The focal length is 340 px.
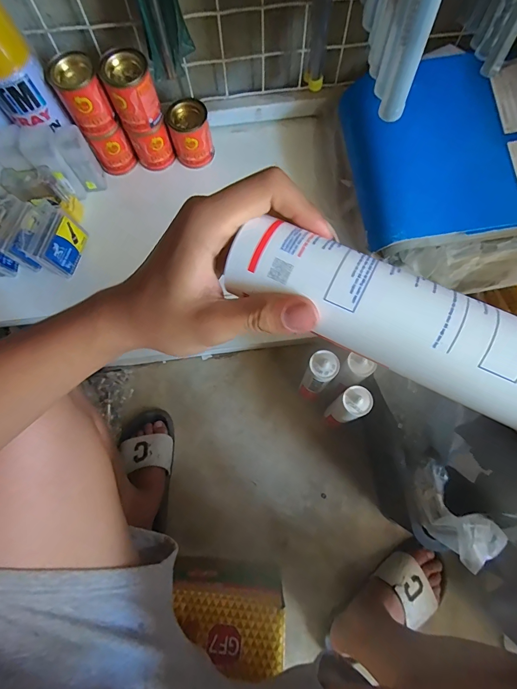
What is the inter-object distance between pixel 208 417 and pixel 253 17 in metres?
0.680

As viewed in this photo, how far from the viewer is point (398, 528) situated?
66.8 centimetres

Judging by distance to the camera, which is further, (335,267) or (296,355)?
(296,355)

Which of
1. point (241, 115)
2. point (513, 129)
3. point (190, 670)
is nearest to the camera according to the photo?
point (190, 670)

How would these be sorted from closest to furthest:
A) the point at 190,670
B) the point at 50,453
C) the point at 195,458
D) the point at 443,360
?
the point at 443,360 < the point at 50,453 < the point at 190,670 < the point at 195,458

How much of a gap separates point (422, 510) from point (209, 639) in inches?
14.11

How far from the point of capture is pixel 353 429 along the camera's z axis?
0.722m

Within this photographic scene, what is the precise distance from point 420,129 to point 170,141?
329mm

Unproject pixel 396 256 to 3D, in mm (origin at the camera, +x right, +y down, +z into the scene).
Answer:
(168, -107, 416)

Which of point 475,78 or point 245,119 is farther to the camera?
point 245,119

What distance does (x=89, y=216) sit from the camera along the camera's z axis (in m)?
0.524

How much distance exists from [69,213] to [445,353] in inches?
19.74

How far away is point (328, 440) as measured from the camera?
0.729 meters

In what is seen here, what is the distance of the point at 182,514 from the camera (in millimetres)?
707

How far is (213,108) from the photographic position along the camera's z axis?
50.5cm

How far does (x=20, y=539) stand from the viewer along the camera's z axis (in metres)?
0.284

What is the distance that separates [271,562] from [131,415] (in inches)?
16.56

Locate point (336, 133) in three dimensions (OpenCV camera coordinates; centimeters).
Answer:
(10.9, -29.6, 48.0)

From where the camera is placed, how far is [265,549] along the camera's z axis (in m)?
0.684

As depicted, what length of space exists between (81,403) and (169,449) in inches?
15.61

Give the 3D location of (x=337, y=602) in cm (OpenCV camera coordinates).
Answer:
(14.9, 48.7, 64.4)

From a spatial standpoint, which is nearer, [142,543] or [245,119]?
[142,543]

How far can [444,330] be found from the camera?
15.3 centimetres
